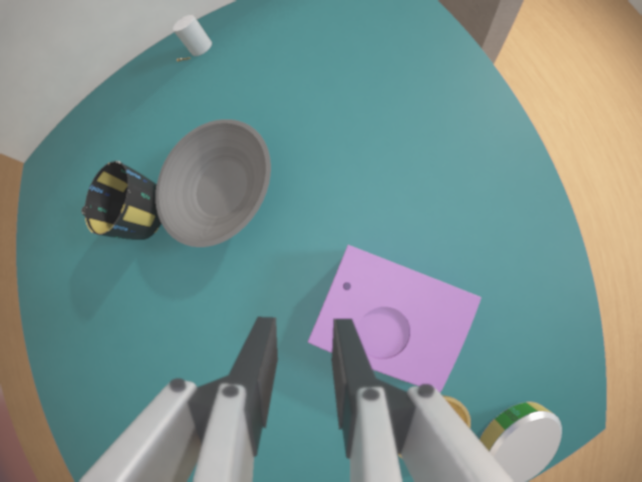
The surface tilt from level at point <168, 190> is 45°.
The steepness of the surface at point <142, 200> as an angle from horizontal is 87°.
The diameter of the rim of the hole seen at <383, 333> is 1.6 inches.
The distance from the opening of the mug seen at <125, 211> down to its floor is 2.2 inches.
